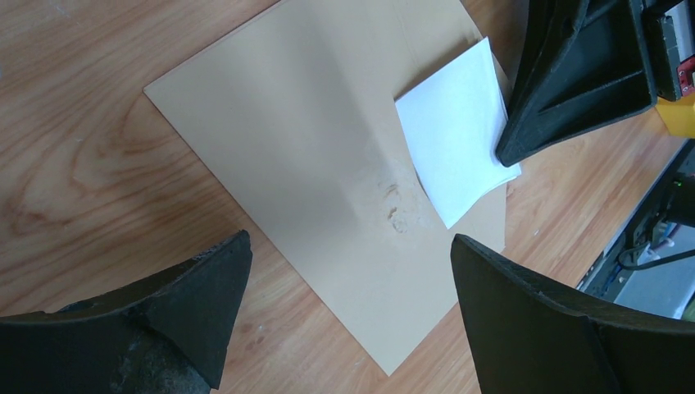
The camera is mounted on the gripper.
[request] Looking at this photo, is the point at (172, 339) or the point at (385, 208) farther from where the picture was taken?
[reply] point at (385, 208)
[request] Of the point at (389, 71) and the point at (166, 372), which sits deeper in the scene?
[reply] point at (389, 71)
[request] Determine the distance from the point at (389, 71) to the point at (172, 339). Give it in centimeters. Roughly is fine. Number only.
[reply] 14
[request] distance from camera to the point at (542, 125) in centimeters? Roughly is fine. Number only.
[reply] 20
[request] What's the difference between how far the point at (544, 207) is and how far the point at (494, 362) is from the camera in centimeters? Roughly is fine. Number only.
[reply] 19
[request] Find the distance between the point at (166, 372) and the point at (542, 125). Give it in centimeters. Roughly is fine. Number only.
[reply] 21
